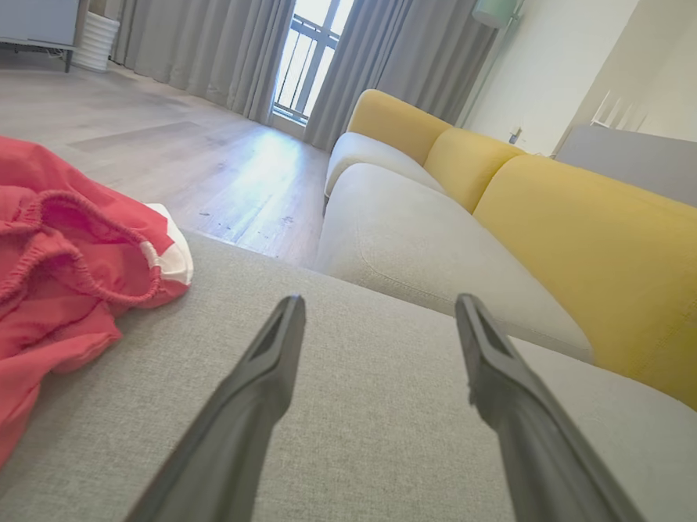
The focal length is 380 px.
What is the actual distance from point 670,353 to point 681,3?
1782 millimetres

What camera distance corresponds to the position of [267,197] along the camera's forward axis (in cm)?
184.6

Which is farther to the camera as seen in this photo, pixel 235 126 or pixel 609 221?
pixel 235 126

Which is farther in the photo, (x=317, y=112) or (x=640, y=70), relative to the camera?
(x=317, y=112)

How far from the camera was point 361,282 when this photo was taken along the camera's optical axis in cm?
66.6

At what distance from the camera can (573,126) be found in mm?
1764

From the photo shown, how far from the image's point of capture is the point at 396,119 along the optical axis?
274.3 centimetres

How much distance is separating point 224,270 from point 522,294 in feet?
2.060

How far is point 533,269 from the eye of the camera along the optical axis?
3.667 ft

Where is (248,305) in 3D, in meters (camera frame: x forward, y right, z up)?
(0.342, -0.087, -0.039)

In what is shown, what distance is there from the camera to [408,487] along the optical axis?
0.229 m

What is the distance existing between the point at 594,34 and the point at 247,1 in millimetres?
2709

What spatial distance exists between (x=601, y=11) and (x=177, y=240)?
7.780 ft

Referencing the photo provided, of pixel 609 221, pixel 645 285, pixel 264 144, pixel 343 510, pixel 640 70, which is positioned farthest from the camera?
pixel 264 144

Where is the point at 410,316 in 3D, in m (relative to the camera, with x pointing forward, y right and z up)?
(0.451, 0.074, -0.067)

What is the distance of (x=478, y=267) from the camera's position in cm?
80.6

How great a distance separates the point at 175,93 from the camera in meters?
3.200
